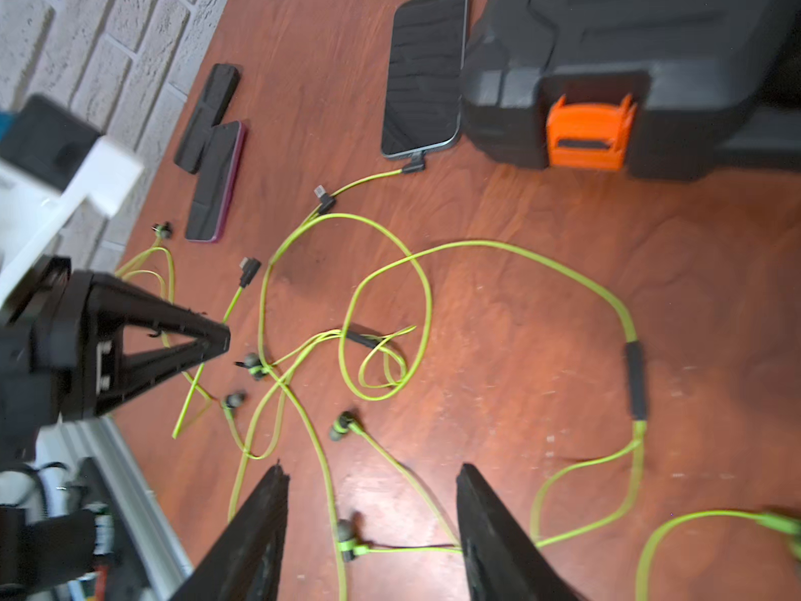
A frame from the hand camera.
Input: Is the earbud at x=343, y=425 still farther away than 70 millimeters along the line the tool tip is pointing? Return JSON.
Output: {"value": true}
